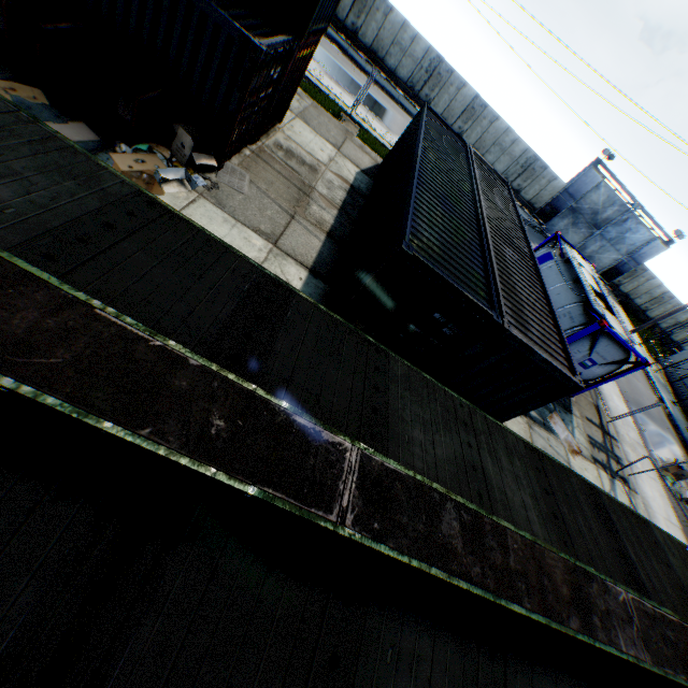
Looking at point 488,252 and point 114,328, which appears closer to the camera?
point 114,328

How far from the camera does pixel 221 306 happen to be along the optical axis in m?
2.46

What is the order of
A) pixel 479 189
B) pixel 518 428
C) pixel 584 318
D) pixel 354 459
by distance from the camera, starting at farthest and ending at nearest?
pixel 584 318 > pixel 479 189 > pixel 518 428 > pixel 354 459

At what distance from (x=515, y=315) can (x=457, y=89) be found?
27396 millimetres

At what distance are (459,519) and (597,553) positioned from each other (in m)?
2.23

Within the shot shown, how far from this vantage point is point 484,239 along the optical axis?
912cm

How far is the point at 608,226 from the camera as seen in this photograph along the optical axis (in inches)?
1239

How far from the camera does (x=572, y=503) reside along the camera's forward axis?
3.78 meters

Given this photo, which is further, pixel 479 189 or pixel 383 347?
pixel 479 189

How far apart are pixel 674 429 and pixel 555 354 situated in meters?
22.7

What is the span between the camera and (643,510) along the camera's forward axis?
13.2 metres

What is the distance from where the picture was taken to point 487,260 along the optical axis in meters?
8.35

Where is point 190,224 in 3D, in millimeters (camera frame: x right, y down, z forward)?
(-1263, -988, 2836)

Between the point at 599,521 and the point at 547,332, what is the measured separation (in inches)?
220

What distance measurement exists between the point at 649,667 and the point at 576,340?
12283 millimetres

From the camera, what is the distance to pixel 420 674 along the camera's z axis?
1905mm

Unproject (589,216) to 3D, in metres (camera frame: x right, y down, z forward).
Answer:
(22.28, -11.55, 31.20)

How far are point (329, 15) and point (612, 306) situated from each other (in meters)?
15.1

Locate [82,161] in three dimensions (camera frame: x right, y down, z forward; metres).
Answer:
(-1.92, -1.34, 2.53)

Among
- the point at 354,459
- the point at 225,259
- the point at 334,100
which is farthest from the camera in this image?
the point at 334,100

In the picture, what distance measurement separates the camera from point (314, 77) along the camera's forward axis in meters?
17.0

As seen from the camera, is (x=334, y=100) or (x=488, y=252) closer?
(x=488, y=252)

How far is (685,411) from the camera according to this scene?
26203 millimetres
